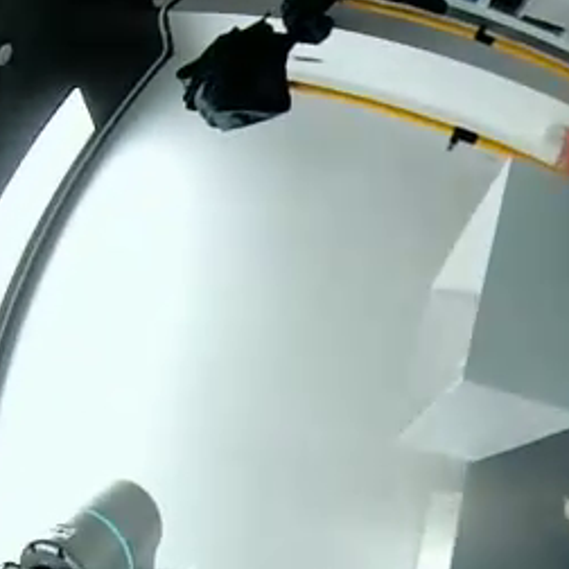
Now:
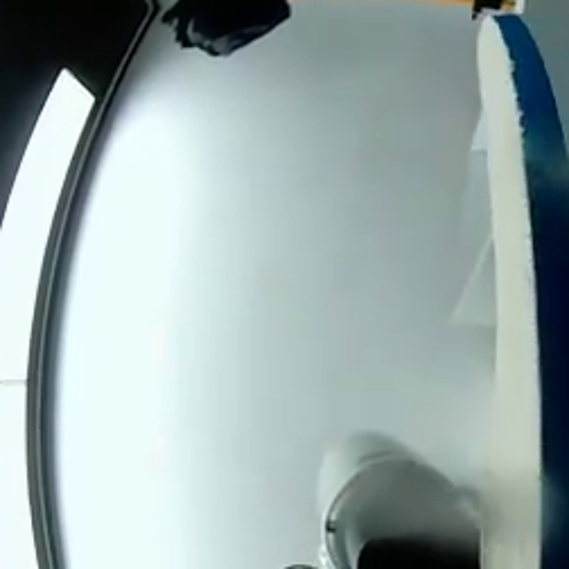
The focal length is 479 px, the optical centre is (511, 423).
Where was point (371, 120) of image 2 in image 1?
[337, 227]
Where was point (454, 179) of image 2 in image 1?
[403, 299]
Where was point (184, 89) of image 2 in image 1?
[181, 144]
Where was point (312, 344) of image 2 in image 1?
[248, 433]
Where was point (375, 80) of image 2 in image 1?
[348, 187]
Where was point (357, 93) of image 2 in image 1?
[330, 197]
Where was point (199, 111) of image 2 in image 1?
[184, 175]
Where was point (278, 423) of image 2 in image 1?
[205, 503]
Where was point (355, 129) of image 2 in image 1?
[321, 232]
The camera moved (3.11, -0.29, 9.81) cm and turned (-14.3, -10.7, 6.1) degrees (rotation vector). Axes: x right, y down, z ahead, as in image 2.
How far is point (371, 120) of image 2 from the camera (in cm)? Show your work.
In image 1: (337, 227)
Lens distortion: too large to triangulate
Depth: about 137.9 cm
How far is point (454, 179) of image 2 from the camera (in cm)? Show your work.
In image 1: (403, 299)
Lens distortion: too large to triangulate
Depth: about 144.7 cm
